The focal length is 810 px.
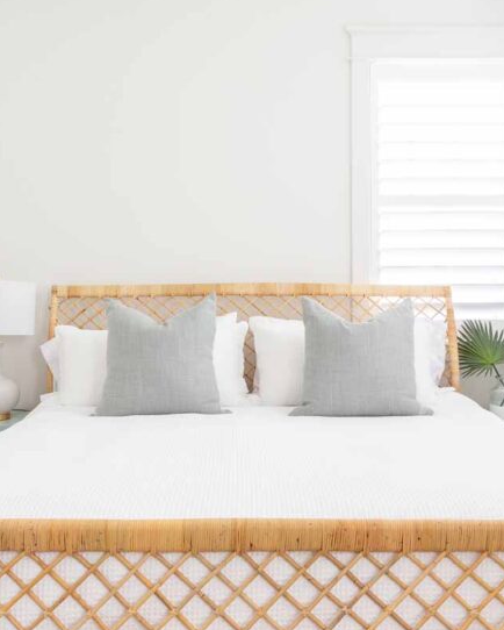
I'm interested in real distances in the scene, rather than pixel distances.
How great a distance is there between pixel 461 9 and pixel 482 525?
3.02 m

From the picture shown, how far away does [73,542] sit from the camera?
55.3 inches

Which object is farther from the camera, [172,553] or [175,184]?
[175,184]

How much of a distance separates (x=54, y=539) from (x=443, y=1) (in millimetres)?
3240

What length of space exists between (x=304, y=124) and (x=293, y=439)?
1.99 metres

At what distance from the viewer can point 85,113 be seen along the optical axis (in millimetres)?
3777

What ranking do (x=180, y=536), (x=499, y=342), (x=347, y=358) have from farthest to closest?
(x=499, y=342) → (x=347, y=358) → (x=180, y=536)

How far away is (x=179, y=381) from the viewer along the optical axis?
2.83 metres

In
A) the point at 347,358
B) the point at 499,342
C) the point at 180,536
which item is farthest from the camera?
the point at 499,342

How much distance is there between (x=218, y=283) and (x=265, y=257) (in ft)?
0.81

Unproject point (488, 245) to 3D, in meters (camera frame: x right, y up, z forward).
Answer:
(1.10, 0.32, 3.76)

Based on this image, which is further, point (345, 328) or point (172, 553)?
point (345, 328)

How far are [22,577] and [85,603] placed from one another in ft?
0.43

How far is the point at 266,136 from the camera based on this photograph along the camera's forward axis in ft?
12.4

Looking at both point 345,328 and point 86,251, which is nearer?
point 345,328

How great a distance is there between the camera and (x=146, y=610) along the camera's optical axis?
143 centimetres

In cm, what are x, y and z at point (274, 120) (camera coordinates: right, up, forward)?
(11, 89, 378)

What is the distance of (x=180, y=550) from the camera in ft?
4.59

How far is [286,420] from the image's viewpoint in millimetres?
2646

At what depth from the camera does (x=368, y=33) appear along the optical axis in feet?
12.4

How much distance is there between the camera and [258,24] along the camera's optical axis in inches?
149

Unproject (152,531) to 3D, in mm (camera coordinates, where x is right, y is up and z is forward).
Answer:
(-175, -383, 1404)

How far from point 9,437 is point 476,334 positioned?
205cm
